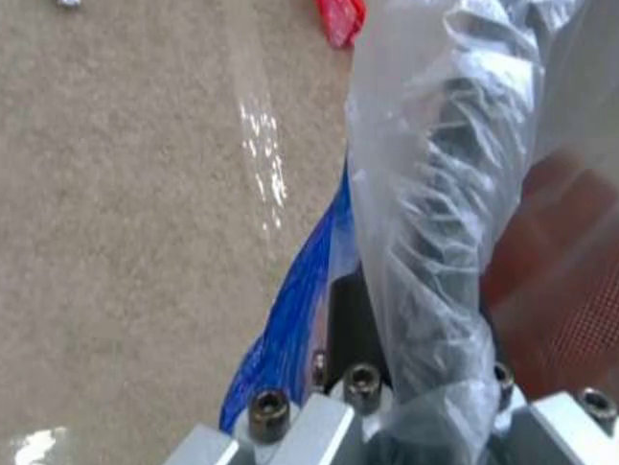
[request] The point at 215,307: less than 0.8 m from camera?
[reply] Yes.
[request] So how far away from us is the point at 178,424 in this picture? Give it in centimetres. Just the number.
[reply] 41.8
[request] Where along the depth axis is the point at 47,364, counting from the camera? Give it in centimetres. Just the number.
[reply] 41.3
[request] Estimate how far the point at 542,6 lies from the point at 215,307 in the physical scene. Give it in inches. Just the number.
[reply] 16.0
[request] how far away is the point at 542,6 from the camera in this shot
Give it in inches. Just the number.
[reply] 3.8
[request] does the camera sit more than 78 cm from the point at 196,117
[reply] No.
